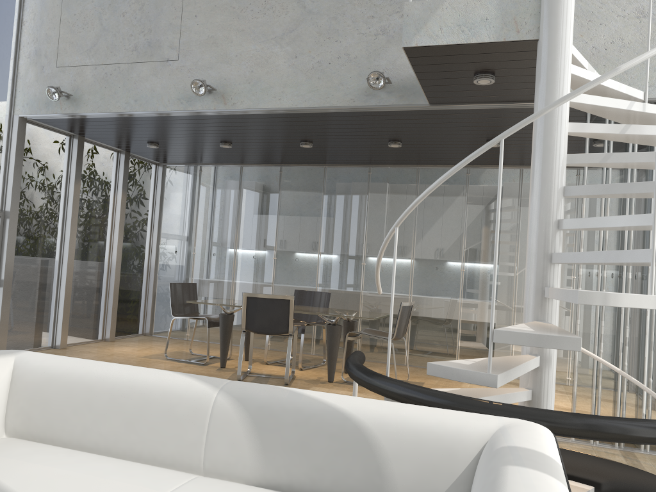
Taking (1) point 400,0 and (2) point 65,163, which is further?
(2) point 65,163

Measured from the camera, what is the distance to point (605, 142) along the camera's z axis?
4492 millimetres

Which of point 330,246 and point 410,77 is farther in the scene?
point 330,246

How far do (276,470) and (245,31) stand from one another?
4493 millimetres

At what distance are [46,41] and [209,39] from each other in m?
2.05

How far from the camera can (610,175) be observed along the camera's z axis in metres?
4.47

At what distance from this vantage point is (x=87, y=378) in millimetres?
2507

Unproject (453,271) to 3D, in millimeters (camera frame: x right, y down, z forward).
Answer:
(1640, 331, 7439)

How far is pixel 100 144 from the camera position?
7693 millimetres

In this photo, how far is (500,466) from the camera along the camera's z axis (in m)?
1.61

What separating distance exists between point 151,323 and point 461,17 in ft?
22.6

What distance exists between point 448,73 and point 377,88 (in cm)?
88

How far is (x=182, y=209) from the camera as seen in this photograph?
28.8 feet

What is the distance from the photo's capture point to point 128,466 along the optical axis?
224 cm

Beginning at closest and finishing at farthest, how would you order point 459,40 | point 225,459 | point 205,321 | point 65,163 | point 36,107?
point 225,459 → point 459,40 → point 36,107 → point 65,163 → point 205,321

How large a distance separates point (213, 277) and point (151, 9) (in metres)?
3.97

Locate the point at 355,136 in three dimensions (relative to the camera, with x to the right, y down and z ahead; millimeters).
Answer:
(299, -1205, 6230)

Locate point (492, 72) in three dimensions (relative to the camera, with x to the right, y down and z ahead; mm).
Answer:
(1172, -1236, 4052)

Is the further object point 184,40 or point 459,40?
point 184,40

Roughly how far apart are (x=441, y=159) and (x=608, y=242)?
118 inches

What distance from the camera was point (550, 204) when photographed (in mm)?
3324

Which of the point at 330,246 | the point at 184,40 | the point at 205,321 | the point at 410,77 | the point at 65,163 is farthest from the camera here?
the point at 205,321

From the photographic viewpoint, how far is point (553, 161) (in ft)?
10.9
